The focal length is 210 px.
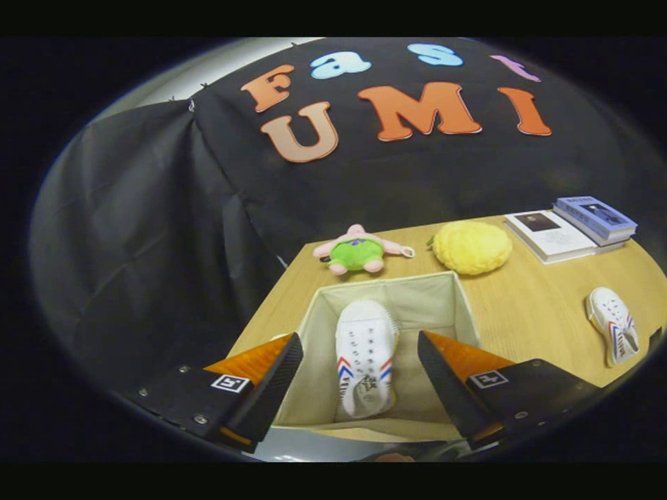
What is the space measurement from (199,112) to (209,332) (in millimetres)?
922

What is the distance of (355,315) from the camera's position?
250mm

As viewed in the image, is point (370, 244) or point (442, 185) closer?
point (370, 244)

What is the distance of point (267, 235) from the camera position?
2.998ft

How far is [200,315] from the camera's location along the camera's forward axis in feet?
2.249

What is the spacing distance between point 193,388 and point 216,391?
0.48 inches

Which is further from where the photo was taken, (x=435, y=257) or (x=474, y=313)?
(x=435, y=257)

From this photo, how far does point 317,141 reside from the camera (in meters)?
0.637

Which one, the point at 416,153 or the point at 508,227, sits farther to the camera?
the point at 416,153

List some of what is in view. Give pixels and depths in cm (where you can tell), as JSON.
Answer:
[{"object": "round yellow cushion", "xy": [470, 246], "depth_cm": 33.2}, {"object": "wooden tabletop", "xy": [533, 319]}, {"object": "open storage box", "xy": [394, 295], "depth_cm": 26.0}]

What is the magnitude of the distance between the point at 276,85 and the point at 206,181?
470 mm

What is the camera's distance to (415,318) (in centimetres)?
27.2

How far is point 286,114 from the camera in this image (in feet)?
1.965

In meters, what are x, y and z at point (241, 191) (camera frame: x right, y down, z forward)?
(-0.407, -0.260, 0.822)

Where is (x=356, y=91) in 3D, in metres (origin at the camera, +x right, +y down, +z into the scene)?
(0.063, -0.502, 0.510)

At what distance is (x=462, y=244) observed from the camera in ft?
1.124

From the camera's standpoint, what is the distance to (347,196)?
0.719m

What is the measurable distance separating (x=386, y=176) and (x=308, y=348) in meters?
0.589
